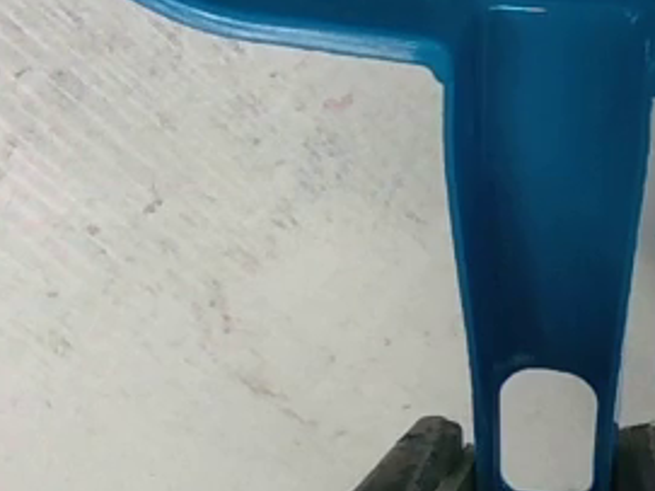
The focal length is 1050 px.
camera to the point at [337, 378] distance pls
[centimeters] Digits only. 23
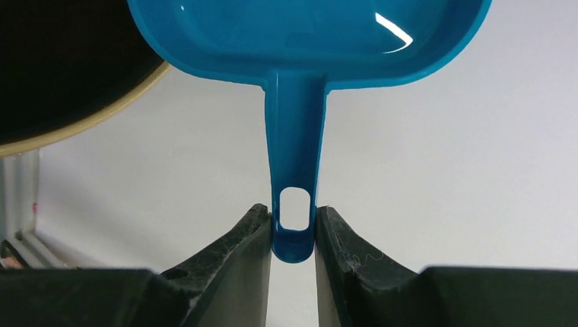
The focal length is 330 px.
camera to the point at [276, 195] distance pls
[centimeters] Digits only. 13
